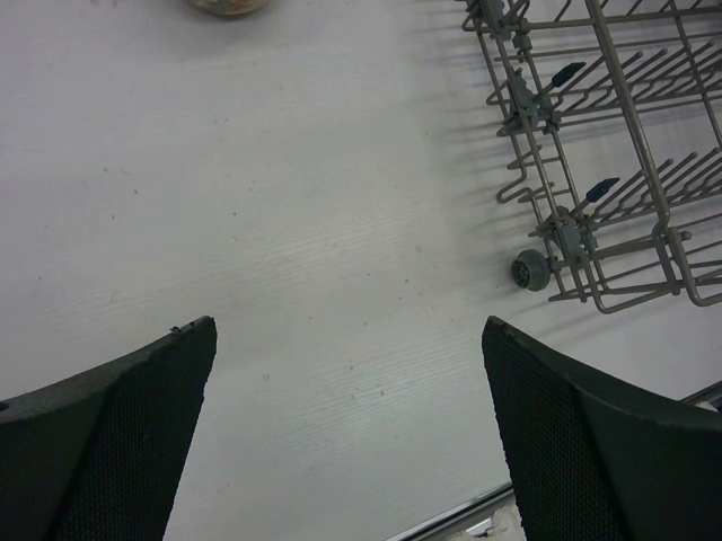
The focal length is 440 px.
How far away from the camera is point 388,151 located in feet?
1.22

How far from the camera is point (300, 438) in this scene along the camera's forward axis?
1.056 ft

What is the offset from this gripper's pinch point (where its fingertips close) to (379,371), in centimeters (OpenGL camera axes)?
(1.7, -5.2, -19.5)

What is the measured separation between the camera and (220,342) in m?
0.32

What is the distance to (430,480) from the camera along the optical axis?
34.2cm

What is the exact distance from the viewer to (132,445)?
9.9 centimetres

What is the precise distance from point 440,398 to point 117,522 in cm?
28.7

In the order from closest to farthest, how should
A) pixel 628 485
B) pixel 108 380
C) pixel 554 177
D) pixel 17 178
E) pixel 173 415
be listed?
pixel 628 485 → pixel 108 380 → pixel 173 415 → pixel 17 178 → pixel 554 177

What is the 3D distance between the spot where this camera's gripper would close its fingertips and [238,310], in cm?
19.5

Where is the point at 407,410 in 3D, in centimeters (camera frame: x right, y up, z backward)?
(3.1, -10.8, -34.5)

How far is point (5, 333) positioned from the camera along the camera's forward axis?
0.28 m

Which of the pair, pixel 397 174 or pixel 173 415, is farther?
pixel 397 174

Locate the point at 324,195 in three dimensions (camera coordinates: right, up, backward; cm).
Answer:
(-3.5, 6.3, -35.1)

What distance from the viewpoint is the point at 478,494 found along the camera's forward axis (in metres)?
0.35

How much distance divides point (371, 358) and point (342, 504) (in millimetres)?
108

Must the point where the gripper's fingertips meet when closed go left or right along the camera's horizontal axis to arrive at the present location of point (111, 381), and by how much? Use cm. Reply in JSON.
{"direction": "left", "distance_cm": 4.7}

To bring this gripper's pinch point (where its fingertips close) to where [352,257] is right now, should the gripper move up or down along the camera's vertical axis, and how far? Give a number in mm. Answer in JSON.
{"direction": "up", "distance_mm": 37}

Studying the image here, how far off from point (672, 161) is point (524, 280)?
22.4 centimetres

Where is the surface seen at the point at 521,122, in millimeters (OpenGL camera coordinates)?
(119, 117, -337)

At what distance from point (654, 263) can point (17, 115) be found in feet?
1.80

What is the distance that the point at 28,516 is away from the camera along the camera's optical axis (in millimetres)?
71

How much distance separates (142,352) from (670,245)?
0.27 metres

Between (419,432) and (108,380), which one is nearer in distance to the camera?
(108,380)

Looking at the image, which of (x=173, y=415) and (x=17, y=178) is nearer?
(x=173, y=415)

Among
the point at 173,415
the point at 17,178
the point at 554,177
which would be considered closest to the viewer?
the point at 173,415

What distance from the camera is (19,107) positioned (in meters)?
0.30

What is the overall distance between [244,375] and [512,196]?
0.877 feet
